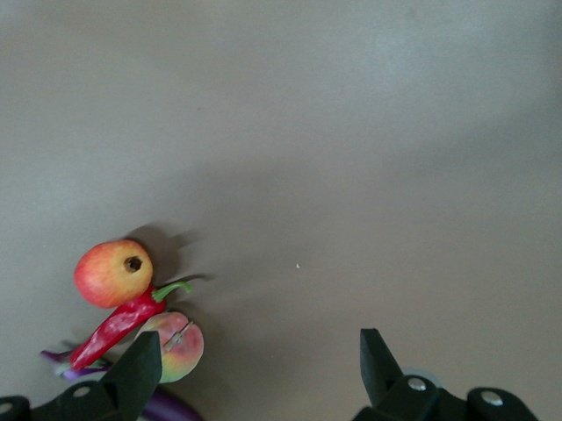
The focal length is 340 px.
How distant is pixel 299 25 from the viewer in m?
0.35

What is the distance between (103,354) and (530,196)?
0.55 meters

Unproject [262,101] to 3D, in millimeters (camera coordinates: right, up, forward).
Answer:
(-23, 120, 369)

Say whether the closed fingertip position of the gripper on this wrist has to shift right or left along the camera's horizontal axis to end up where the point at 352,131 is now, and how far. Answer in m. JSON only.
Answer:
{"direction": "right", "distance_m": 0.087}

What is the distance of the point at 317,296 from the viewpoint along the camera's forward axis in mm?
425

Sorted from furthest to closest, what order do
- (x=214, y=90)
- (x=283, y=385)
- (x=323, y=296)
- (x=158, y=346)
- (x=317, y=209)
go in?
(x=283, y=385) → (x=323, y=296) → (x=317, y=209) → (x=214, y=90) → (x=158, y=346)

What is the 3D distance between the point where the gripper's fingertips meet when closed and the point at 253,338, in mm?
302

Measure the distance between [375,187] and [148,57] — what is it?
0.938 feet

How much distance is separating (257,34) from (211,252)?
250 millimetres

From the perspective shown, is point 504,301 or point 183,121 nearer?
point 183,121

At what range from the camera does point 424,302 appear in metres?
0.42

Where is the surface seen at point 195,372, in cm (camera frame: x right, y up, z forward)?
(-11.9, -21.9, 46.0)

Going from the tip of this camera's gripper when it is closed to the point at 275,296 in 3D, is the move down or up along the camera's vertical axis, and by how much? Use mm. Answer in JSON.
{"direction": "down", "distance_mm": 47}

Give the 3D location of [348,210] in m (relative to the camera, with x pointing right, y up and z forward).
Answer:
(0.076, 0.002, 0.396)

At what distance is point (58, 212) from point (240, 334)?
271 mm

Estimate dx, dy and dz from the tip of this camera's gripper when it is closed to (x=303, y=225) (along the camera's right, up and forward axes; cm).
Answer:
(3.5, 4.3, 23.9)

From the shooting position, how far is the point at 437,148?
1.230 feet

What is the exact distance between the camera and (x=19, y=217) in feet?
1.35

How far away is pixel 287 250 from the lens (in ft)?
1.35

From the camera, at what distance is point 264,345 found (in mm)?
446

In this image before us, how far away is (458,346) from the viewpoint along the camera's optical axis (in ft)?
1.43

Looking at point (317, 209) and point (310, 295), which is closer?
point (317, 209)

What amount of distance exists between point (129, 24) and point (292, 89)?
0.18 metres

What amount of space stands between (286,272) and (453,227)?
20.5cm

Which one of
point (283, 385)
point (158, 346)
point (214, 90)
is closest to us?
point (158, 346)

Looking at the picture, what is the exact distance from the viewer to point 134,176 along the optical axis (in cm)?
39.4

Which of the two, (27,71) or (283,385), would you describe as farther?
(283,385)
